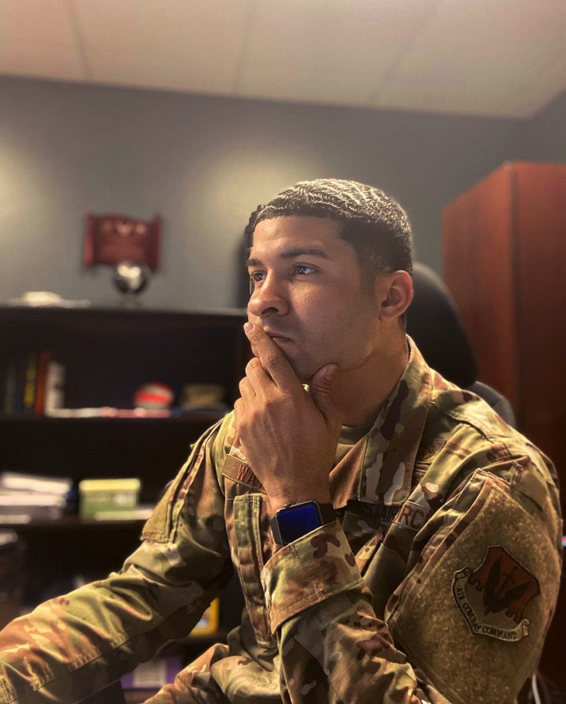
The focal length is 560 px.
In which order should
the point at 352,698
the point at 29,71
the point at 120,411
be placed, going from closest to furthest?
the point at 352,698 < the point at 29,71 < the point at 120,411

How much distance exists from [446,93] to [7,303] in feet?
4.56

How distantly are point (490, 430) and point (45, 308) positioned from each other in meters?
1.04

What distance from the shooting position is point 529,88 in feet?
4.09

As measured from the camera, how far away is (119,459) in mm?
1694

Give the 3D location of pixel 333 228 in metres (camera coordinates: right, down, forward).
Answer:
(0.05, -0.12, 0.54)

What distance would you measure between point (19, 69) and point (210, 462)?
0.79 metres

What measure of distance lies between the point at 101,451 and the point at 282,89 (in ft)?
3.71

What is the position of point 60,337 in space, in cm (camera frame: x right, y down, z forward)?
(-64, -4, 162)

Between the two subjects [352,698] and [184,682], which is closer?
[352,698]

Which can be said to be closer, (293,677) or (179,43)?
(293,677)

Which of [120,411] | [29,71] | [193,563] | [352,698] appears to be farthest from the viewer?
[120,411]

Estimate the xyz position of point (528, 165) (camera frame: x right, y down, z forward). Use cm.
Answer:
(51, -38, 116)

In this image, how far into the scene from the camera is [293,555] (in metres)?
0.53

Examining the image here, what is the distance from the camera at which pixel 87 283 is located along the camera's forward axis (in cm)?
196

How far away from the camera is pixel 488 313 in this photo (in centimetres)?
105

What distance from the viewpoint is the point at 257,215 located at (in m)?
0.59

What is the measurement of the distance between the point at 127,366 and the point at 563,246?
1.09 meters

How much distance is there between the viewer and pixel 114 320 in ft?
4.34

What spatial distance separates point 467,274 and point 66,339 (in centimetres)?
111

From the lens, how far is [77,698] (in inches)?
24.4

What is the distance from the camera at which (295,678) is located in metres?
0.52

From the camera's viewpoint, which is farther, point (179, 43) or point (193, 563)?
point (179, 43)
